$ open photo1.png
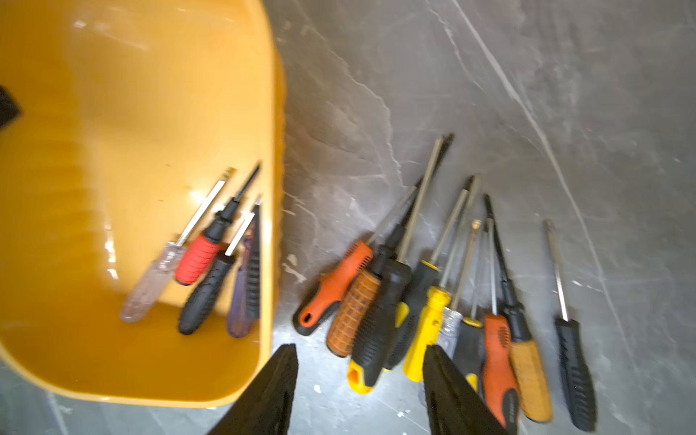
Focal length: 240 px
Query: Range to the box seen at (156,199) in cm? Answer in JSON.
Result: {"value_cm": 19.4}
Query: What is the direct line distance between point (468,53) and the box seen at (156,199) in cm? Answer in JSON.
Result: {"value_cm": 27.3}
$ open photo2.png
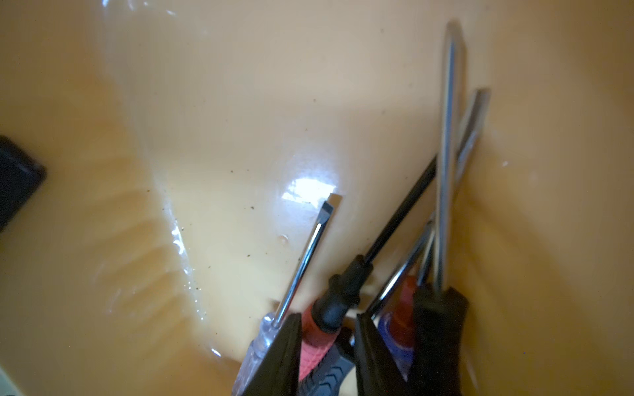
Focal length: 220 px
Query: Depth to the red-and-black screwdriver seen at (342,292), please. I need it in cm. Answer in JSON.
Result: {"value_cm": 9.7}
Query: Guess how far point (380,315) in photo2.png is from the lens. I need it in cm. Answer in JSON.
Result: {"value_cm": 9.9}
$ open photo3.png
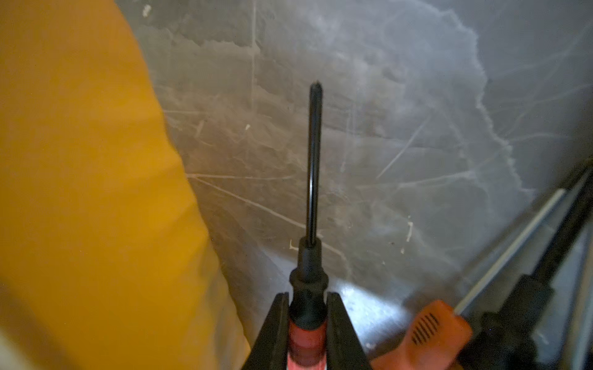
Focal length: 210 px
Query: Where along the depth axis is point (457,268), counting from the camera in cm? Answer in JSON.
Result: {"value_cm": 9.0}
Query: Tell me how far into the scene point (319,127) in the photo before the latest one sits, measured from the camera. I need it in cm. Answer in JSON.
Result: {"value_cm": 8.1}
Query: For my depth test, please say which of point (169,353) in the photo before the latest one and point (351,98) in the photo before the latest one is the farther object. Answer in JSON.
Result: {"value": "point (169,353) in the photo before the latest one"}
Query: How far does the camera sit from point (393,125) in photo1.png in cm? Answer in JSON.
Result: {"value_cm": 20.4}
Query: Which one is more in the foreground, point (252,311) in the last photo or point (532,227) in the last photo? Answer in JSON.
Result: {"value": "point (532,227) in the last photo"}
